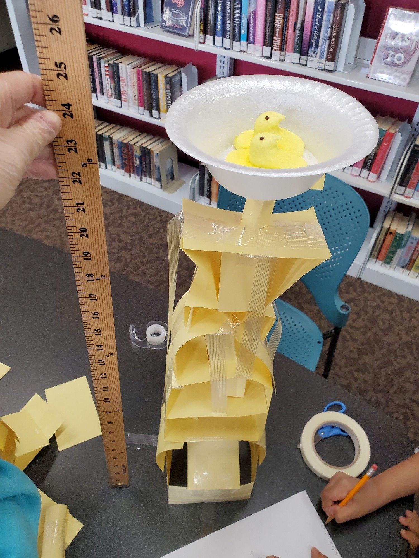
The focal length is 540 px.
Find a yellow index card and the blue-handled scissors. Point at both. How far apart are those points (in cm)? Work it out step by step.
Yellow index card: at (74, 412), depth ~ 92.5 cm
Blue-handled scissors: at (329, 428), depth ~ 90.4 cm
Difference across the image ~ 43.2 cm
Depth difference = 92.5 - 90.4 = 2.1 cm
Total distance = sqrt(difference across the image**2 + depth difference**2) = sqrt(43.2**2 + 2.1**2) = 43.3 cm
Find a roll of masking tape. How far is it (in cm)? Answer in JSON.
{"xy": [344, 426], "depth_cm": 89.3}
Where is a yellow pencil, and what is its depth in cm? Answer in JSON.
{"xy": [355, 489], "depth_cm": 78.5}
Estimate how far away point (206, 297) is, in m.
0.724
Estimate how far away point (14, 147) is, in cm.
60.7
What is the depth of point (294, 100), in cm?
68.6
